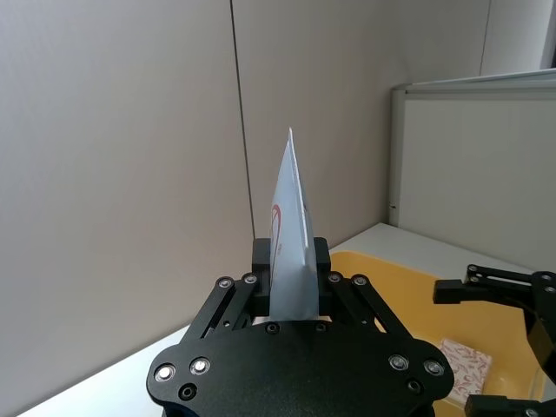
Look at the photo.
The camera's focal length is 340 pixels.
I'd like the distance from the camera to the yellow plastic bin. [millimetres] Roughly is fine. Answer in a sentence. From the lens, the yellow plastic bin is about 452mm away.
